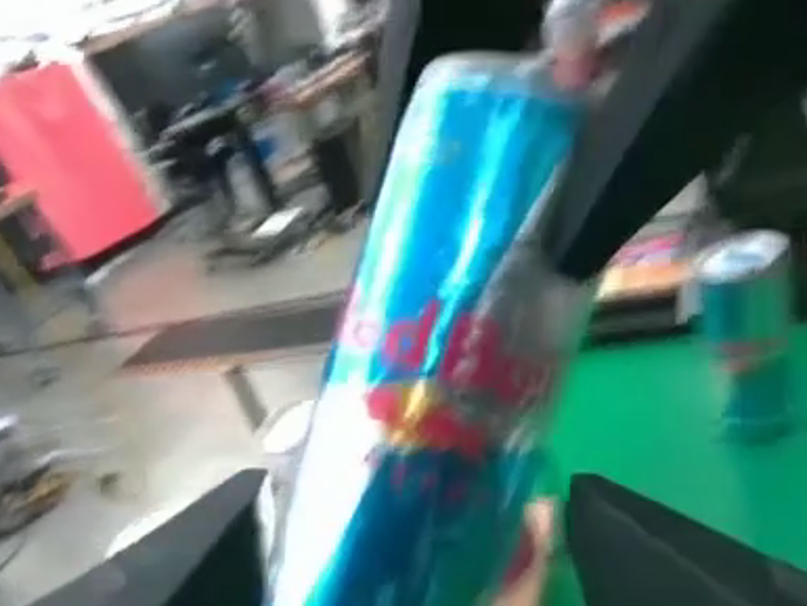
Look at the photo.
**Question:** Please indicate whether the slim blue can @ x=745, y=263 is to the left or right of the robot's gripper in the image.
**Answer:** right

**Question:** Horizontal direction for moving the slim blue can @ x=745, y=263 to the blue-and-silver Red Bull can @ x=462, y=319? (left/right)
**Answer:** left

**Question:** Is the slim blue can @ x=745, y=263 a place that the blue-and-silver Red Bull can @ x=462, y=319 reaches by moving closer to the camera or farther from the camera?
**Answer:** farther

